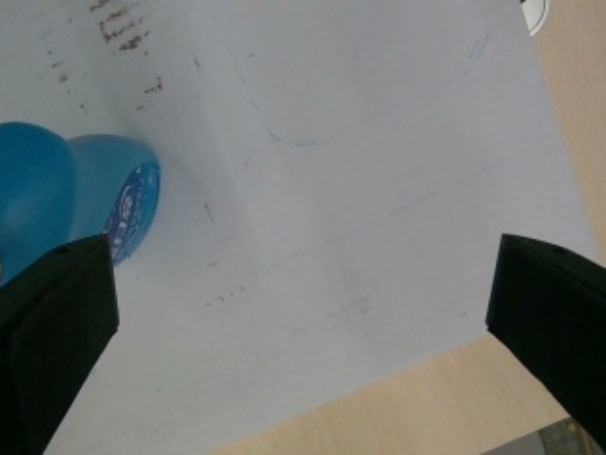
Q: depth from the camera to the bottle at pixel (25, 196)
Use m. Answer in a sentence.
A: Relative to the camera, the bottle at pixel (25, 196) sits at a depth of 0.135 metres.
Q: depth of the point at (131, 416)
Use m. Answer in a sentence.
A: Relative to the camera, the point at (131, 416) sits at a depth of 0.321 metres.
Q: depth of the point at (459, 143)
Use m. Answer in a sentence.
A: Relative to the camera, the point at (459, 143) sits at a depth of 0.320 metres.
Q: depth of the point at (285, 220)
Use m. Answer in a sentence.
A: Relative to the camera, the point at (285, 220) sits at a depth of 0.312 metres.
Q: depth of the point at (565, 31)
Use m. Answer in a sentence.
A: Relative to the camera, the point at (565, 31) sits at a depth of 0.321 metres.
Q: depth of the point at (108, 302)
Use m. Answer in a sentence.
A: Relative to the camera, the point at (108, 302) sits at a depth of 0.090 metres.
